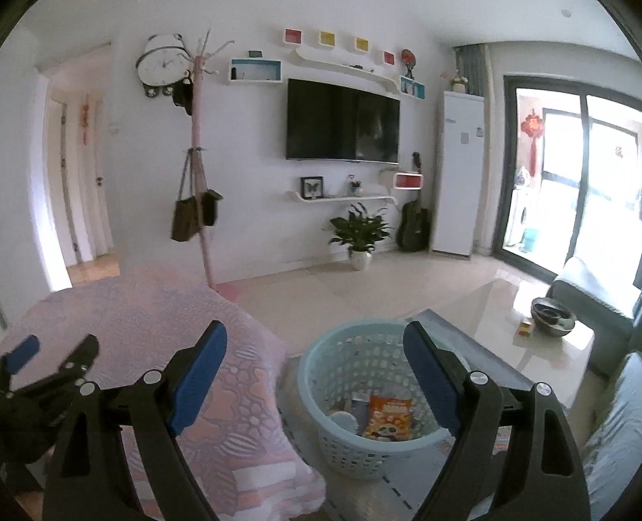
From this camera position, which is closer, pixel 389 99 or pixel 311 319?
pixel 311 319

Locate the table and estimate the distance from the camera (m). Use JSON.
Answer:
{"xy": [152, 306], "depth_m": 0.331}

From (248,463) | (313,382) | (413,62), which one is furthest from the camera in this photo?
(413,62)

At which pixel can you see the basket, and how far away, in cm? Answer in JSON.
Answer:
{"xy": [318, 389], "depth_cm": 40.4}

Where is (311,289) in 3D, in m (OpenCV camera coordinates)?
(-0.066, 0.207, 1.848)

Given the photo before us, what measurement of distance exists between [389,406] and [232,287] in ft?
5.345

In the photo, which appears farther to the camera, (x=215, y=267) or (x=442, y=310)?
(x=215, y=267)

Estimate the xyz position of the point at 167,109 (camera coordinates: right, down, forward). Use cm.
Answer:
(-101.1, -100.0, 124.4)

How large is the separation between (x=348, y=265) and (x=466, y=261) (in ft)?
4.244

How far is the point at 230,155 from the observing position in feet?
5.188

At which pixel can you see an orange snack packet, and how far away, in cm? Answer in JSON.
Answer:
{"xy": [389, 418], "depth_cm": 38.5}

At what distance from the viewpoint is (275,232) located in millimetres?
1942

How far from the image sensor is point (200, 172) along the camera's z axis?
1.344 meters

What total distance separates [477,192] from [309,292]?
6.336ft

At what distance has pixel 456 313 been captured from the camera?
89.4 cm

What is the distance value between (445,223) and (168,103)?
264.9 cm

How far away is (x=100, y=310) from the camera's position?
30.2cm

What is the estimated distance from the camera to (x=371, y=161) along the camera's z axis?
2057 mm

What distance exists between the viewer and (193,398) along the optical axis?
7.1 cm

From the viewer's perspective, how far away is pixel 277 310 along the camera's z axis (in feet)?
5.200
